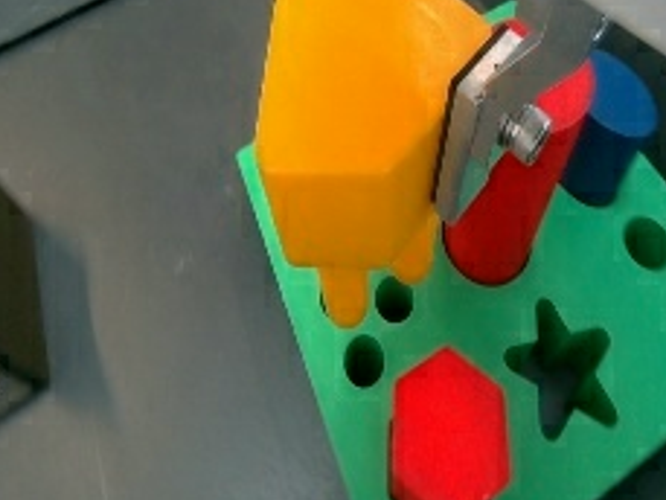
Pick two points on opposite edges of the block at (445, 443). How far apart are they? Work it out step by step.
Actual size ≈ 4.5 cm
Opposite edges: (391, 443), (507, 443)
Size in pixels = 507 − 391 = 116 px
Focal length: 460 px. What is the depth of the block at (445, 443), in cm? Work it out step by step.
Depth = focal length × actual size ÷ size in pixels = 460 × 4.5 ÷ 116 = 17.8 cm
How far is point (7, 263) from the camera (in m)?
0.304
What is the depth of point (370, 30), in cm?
12.3
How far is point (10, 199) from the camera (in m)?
0.339
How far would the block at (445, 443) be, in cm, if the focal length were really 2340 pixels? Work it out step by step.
Depth = focal length × actual size ÷ size in pixels = 2340 × 4.5 ÷ 116 = 90.8 cm
